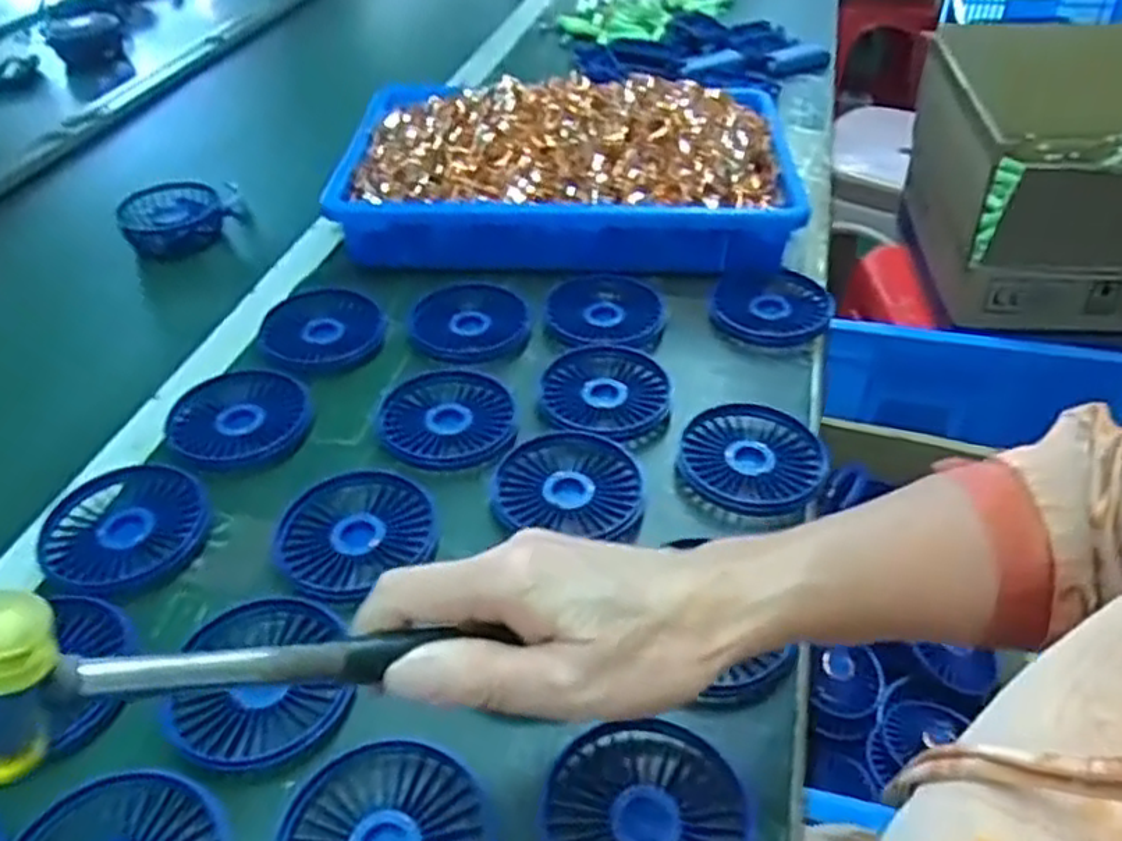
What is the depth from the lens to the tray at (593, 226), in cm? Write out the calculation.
Opposite edges: (318, 199), (810, 205)
True size across the line of sight ≈ 42.2 cm
Apparent size = √((810 − 318)² + (205 − 199)²) = 492 px
Focal length ≈ 860 px
Depth = focal length × true size / apparent size = 860 × 42.2 / 492 = 73.8 cm
